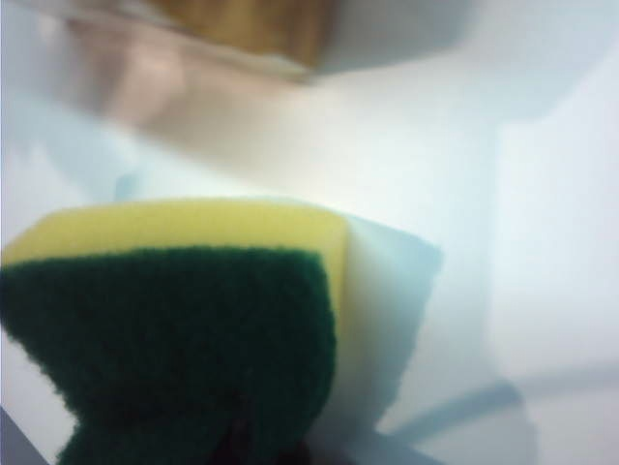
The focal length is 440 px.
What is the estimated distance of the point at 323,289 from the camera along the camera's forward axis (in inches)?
3.55

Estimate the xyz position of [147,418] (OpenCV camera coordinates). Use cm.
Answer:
(-3.8, 4.2, 10.0)

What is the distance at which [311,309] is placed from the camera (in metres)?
0.090

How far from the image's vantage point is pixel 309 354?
92mm

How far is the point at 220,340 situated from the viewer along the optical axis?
3.74 inches

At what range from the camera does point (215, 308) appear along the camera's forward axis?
93 mm

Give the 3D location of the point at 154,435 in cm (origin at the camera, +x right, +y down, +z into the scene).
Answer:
(-3.4, 4.4, 9.5)

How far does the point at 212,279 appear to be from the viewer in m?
0.093

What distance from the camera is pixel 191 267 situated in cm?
9.3

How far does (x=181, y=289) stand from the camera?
94mm

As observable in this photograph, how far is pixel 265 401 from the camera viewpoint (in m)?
0.096

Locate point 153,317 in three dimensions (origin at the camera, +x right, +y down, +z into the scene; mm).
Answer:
(-35, 19, 95)
